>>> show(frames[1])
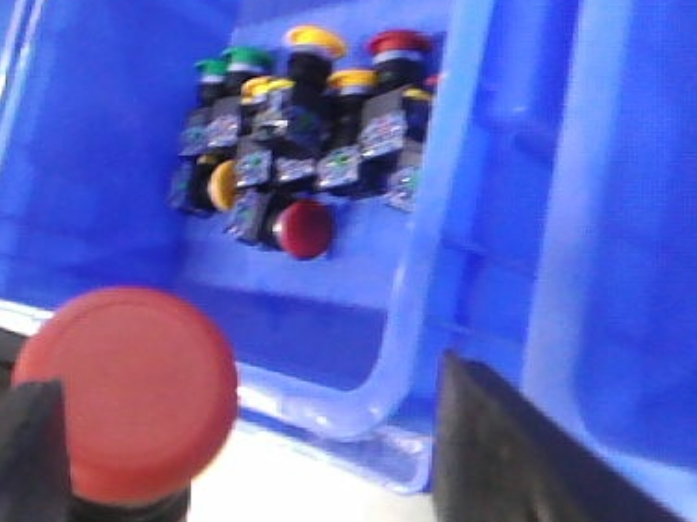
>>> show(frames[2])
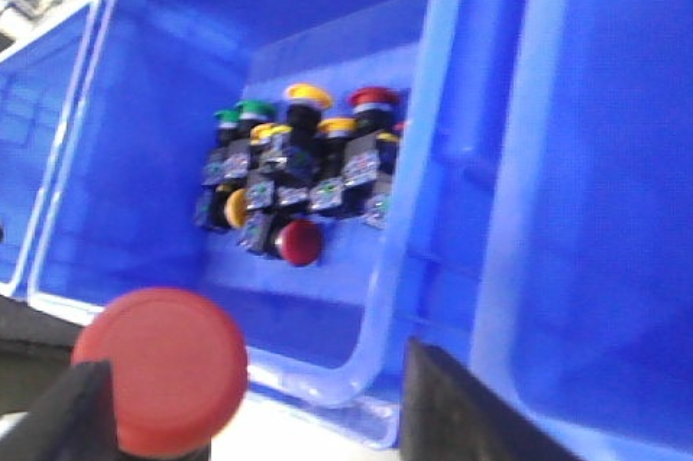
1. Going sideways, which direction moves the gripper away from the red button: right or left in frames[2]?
right
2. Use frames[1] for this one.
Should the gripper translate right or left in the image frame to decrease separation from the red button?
left
